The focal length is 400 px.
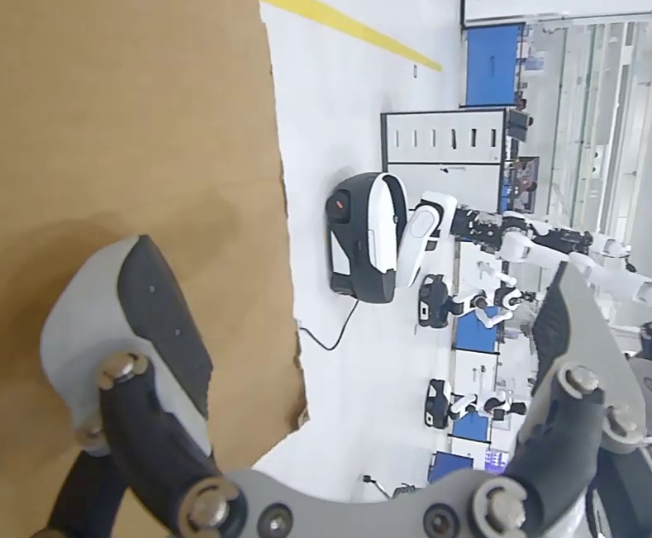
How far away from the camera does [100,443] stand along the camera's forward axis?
0.09 metres

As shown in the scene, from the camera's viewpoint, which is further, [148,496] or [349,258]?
[349,258]

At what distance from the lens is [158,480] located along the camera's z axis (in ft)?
0.24

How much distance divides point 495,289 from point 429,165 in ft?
9.73

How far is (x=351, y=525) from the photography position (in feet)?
0.20

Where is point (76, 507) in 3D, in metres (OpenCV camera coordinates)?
(-0.050, 0.047, 0.082)

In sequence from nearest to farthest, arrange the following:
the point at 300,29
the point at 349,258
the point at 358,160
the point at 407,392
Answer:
the point at 300,29 → the point at 349,258 → the point at 358,160 → the point at 407,392

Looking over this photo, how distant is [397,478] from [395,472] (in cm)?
13.4

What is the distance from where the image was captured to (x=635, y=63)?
5262mm

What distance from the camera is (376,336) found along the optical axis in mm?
3181

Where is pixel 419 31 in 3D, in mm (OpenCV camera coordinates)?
(888, -2281, 3569)

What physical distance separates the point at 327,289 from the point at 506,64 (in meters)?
5.46

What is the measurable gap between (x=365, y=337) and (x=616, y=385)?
2.93 metres

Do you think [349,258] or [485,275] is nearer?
[349,258]

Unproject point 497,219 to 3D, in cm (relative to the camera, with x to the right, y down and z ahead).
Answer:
(89.0, -25.6, 196.5)

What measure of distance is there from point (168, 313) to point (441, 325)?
476.4 cm

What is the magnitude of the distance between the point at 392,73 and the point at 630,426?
3.32m

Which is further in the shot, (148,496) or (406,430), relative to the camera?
(406,430)

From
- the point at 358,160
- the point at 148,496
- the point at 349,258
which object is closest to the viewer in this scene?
the point at 148,496

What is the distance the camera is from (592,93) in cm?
569.3

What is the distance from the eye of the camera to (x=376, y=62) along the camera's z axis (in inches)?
102.88

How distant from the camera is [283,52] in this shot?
162.7cm

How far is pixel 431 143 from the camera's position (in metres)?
2.75
